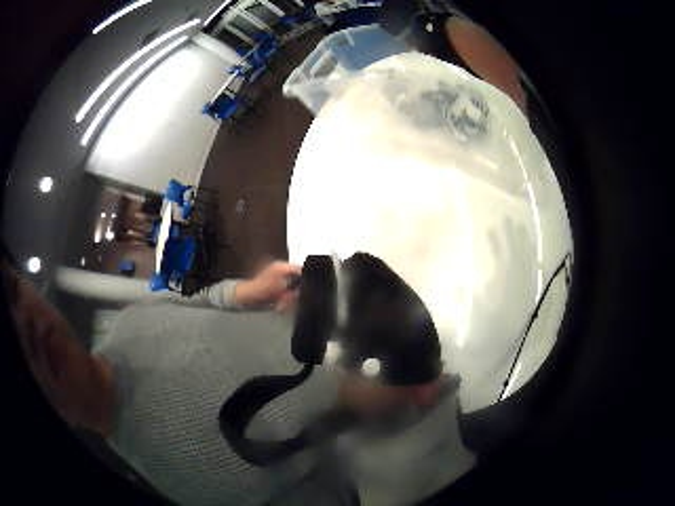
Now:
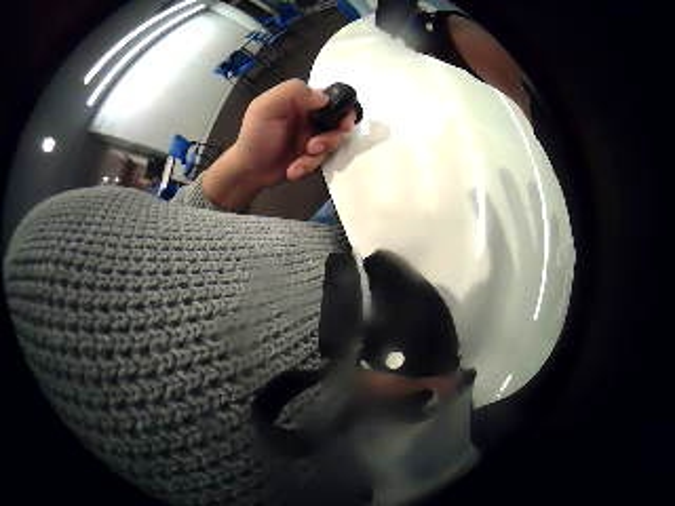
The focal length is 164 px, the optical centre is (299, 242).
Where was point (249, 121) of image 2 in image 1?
[261, 279]
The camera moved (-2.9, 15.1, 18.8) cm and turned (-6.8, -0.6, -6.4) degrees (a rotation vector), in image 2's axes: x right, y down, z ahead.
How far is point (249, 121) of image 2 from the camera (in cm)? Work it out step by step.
In image 1: (261, 279)
Lens distortion: too large to triangulate
Depth ≈ 13.7 cm
